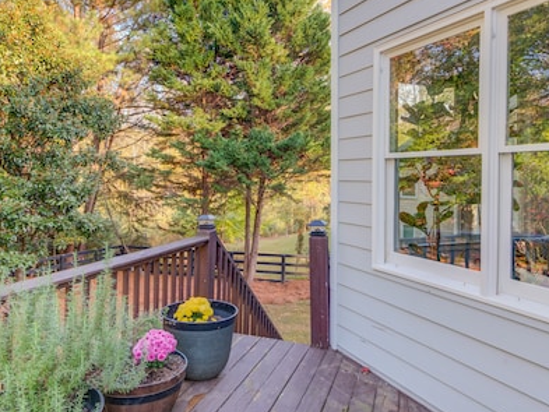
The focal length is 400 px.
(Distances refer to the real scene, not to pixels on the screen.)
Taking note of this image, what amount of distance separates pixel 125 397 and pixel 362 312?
69.0 inches

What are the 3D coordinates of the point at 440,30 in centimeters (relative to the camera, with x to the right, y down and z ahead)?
(97, -104, 240)

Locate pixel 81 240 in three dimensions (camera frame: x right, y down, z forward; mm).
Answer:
(-3713, 663, 7463)

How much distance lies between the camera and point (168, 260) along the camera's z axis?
2932 mm

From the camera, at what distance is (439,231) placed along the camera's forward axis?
2.57 meters

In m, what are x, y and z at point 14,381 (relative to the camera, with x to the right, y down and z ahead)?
(-0.92, 0.62, 1.38)

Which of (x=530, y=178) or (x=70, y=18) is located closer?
(x=530, y=178)

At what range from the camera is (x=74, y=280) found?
6.57 ft

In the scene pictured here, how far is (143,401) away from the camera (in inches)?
74.9

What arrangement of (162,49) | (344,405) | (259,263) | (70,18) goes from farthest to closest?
1. (259,263)
2. (162,49)
3. (70,18)
4. (344,405)

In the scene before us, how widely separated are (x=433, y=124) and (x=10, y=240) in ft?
20.4

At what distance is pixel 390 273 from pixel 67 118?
5977mm

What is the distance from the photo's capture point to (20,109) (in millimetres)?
5909

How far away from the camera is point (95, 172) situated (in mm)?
7564

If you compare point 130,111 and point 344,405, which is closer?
point 344,405

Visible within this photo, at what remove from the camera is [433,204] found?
261 cm

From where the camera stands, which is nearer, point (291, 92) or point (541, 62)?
point (541, 62)

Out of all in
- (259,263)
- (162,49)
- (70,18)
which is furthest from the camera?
(259,263)

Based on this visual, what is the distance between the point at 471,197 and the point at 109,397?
7.06 feet

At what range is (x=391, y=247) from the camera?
281 cm

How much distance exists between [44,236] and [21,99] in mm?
2270

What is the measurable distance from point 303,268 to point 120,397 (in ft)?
32.4

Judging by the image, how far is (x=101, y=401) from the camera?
164 cm
